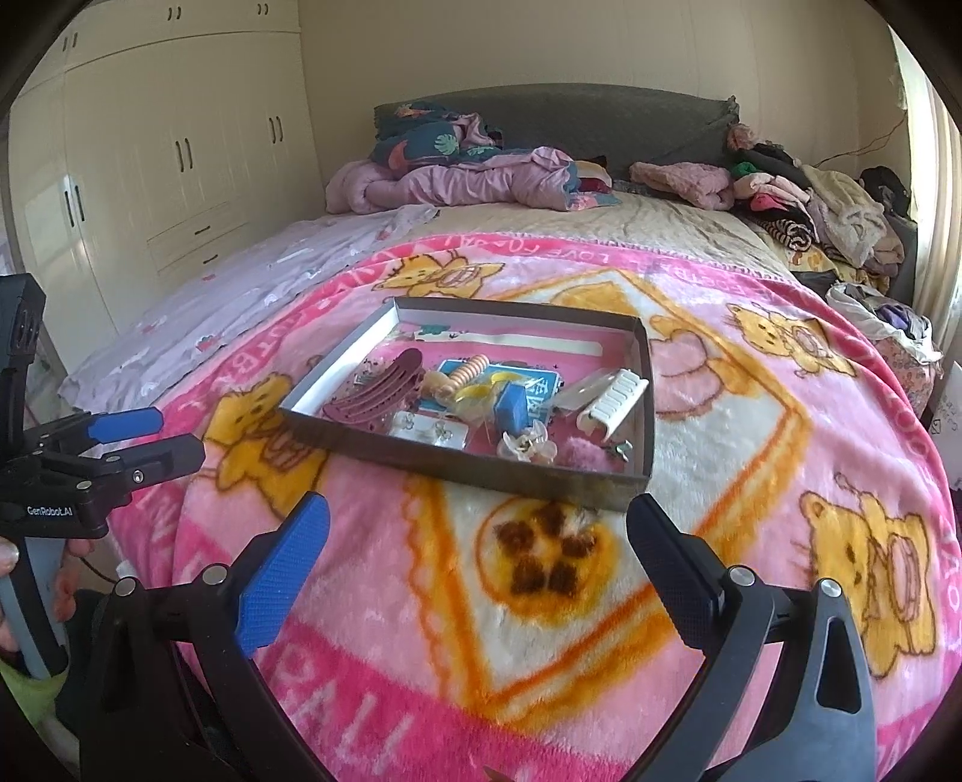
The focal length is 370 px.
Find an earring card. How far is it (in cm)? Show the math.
Position in the image: (430, 431)
Edges: (390, 422), (466, 437)
Apparent size = √((466 - 390)² + (437 - 422)²) = 77 px
Actual size ≈ 6.3 cm
Distance from the camera = focal length × actual size / apparent size = 370 × 6.3 / 77 = 30.3 cm
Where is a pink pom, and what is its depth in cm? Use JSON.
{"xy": [580, 452], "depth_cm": 23.7}
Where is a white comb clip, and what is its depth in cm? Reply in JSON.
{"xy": [615, 399], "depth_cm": 26.7}
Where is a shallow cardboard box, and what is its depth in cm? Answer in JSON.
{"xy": [481, 476], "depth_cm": 25.2}
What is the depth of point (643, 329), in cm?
35.2
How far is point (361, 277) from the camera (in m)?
0.630
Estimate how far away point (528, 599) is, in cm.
19.6
